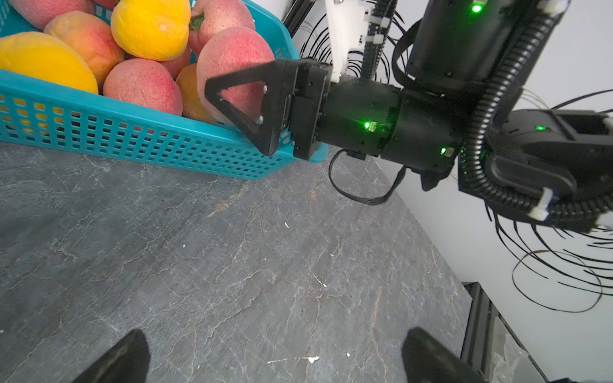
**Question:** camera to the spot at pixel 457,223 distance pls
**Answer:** That's 64 cm.

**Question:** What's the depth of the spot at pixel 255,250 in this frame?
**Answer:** The depth is 32 cm.

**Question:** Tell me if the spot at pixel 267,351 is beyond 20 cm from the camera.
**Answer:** yes

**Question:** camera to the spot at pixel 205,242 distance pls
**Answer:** The depth is 28 cm.

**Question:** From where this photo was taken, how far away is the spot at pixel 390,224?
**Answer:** Depth: 55 cm.

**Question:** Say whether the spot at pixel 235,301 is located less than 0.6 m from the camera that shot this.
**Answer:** yes

